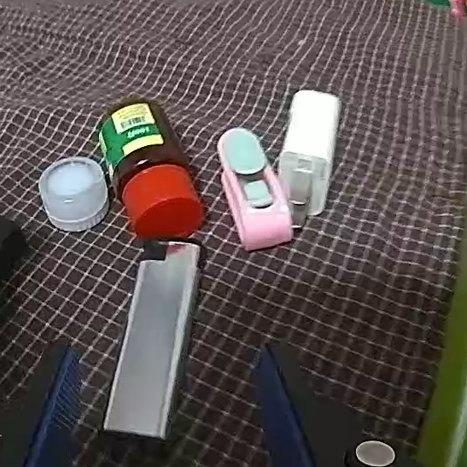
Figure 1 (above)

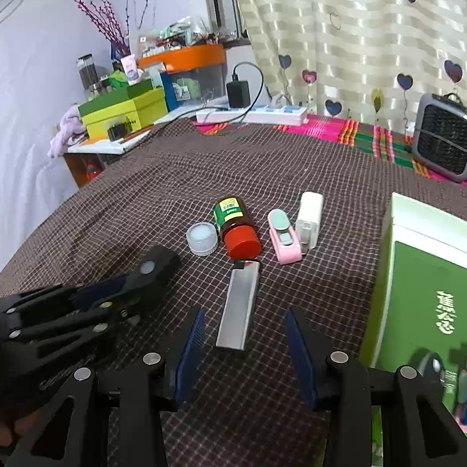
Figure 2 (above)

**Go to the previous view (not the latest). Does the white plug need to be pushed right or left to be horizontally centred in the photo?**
Left

